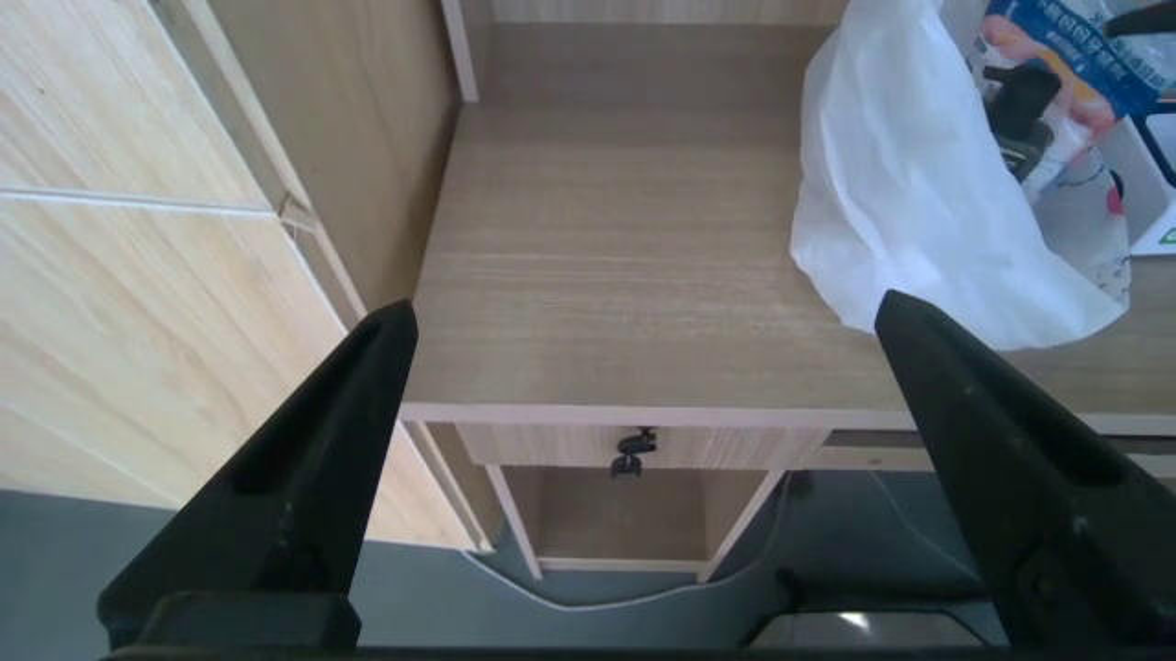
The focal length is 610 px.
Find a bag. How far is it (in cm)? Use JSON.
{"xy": [915, 223], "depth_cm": 39.2}
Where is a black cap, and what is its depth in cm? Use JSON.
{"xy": [1031, 85], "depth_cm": 38.7}
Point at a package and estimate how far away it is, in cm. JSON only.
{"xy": [1042, 37], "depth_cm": 44.4}
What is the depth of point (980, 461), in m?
0.10
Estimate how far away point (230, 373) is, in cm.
53.5
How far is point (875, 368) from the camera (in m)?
0.42
